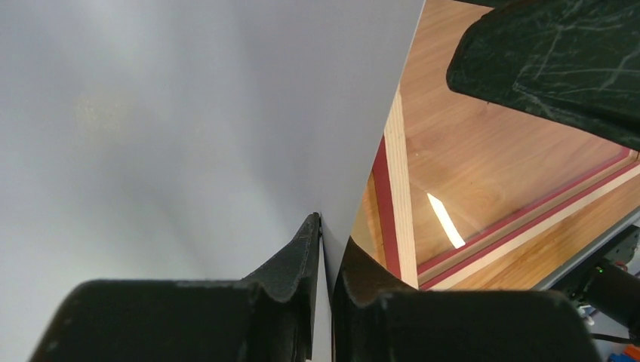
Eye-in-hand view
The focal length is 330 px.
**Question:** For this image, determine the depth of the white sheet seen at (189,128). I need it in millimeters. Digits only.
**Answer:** 156

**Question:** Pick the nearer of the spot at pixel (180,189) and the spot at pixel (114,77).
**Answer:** spot at pixel (114,77)

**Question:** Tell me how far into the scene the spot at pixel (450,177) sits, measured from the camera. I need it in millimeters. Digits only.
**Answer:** 255

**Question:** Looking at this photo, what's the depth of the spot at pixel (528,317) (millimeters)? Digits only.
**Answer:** 32

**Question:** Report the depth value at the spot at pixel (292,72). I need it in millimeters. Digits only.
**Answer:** 170

